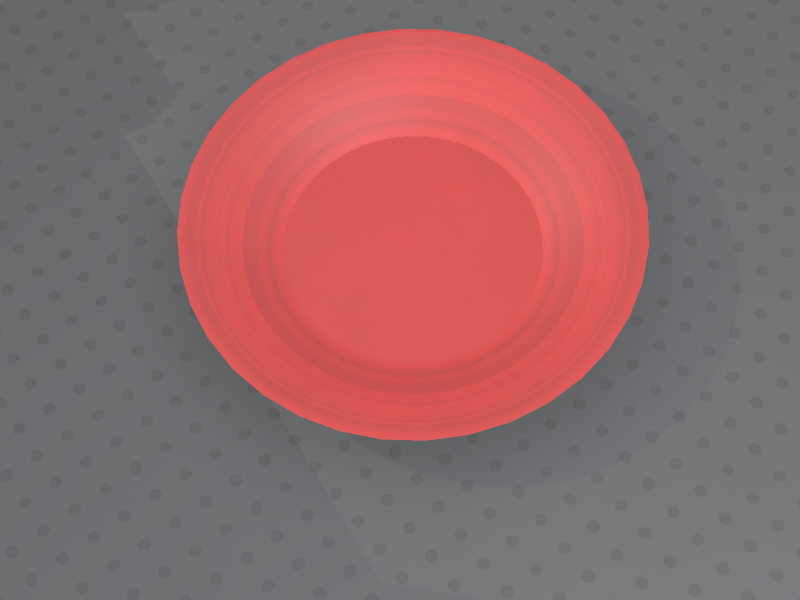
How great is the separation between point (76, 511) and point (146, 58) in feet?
0.66

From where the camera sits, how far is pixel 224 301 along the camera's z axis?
59.2 cm

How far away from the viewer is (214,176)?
614 millimetres

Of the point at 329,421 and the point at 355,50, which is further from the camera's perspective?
the point at 355,50

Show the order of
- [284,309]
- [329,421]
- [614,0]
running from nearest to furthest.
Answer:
[329,421] → [284,309] → [614,0]

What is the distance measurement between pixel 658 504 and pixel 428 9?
237 millimetres

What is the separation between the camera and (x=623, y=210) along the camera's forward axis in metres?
0.60

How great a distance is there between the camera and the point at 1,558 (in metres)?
0.57

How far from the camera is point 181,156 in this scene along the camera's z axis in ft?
2.11

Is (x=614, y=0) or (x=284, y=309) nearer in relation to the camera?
(x=284, y=309)

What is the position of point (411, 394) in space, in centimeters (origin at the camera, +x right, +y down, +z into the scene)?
(0.4, 3.5, 58.0)

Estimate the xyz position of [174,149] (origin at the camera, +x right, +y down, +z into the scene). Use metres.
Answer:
(-0.092, -0.061, 0.644)

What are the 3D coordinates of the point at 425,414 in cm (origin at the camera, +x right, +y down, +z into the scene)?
(0.9, 4.1, 57.0)

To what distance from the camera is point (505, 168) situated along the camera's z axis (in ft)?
2.07

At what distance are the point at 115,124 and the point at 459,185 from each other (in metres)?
0.14

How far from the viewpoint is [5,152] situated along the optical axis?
645mm

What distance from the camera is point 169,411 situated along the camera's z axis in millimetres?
592

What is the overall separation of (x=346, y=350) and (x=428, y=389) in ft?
0.12

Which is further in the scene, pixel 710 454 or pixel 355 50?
pixel 355 50

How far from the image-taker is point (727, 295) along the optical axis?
609 millimetres

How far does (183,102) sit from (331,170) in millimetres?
72

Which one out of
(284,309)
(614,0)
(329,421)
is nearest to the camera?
(329,421)

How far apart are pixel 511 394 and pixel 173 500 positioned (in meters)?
0.13
